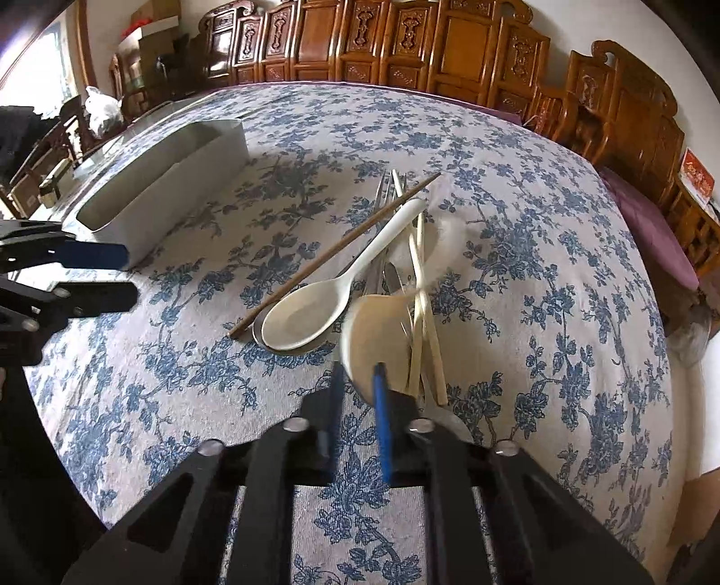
Q1. ok so the spot at x=434, y=76 and the spot at x=377, y=501, which one is further away from the camera in this shot
A1. the spot at x=434, y=76

Q2. How far off is the spot at x=342, y=534 from whoever took this picture?
A2. 10.1 centimeters

Q3. Which one is more in the foreground, the spot at x=260, y=122 or the spot at x=494, y=252?
A3. the spot at x=494, y=252

Q4. Which object, the spot at x=159, y=402 or the spot at x=353, y=160, has more distance to the camera?
A4. the spot at x=353, y=160

Q5. How far from the spot at x=434, y=76 is the spot at x=260, y=122?
A5. 94.2 centimeters

Q6. Calculate the distance from the spot at x=494, y=252 to the spot at x=377, y=501.
A6. 19.7 centimeters

Q7. What distance is there between the spot at x=159, y=402 and the spot at x=353, y=160?
A7. 29.1 centimeters

